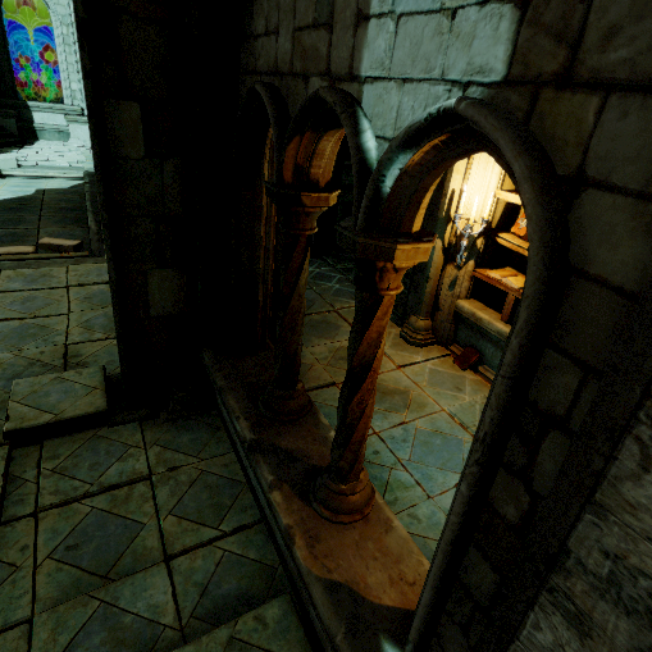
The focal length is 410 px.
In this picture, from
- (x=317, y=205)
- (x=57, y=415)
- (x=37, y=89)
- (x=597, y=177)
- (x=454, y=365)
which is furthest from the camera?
(x=37, y=89)

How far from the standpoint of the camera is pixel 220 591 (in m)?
3.00

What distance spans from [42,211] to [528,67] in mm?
11226

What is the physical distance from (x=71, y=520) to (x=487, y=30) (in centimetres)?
406

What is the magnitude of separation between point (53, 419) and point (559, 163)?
14.7ft

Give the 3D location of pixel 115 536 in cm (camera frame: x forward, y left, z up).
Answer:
(330, 156, -156)

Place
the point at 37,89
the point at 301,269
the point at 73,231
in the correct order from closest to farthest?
the point at 301,269 < the point at 73,231 < the point at 37,89

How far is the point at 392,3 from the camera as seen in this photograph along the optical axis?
158 cm

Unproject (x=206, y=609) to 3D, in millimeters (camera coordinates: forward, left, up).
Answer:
(2904, 772, -1867)

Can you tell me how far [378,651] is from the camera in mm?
2065

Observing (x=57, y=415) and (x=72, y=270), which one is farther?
(x=72, y=270)

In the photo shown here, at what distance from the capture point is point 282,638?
264cm

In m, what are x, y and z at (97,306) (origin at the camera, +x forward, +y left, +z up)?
(6.22, 3.29, 0.31)

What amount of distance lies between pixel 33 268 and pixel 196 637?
21.6 feet

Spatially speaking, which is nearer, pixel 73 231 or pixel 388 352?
pixel 388 352

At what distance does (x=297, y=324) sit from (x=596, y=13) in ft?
8.03

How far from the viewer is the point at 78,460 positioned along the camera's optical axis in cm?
383

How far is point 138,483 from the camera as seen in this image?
12.2ft

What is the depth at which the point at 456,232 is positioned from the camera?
538 cm

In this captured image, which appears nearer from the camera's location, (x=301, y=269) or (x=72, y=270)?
(x=301, y=269)

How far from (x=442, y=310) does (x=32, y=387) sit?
499cm

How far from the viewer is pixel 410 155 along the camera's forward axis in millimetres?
1553

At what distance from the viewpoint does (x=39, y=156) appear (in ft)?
51.1
